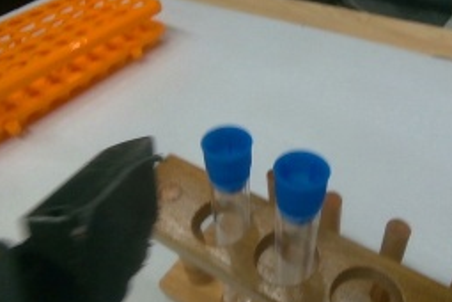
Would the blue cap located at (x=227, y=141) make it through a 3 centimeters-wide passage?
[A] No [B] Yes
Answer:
B
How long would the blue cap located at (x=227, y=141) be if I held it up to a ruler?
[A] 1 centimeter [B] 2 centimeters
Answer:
B
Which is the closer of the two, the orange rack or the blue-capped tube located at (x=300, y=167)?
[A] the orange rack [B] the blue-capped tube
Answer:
B
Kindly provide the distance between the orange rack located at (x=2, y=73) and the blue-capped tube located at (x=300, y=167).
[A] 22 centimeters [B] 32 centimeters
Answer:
B
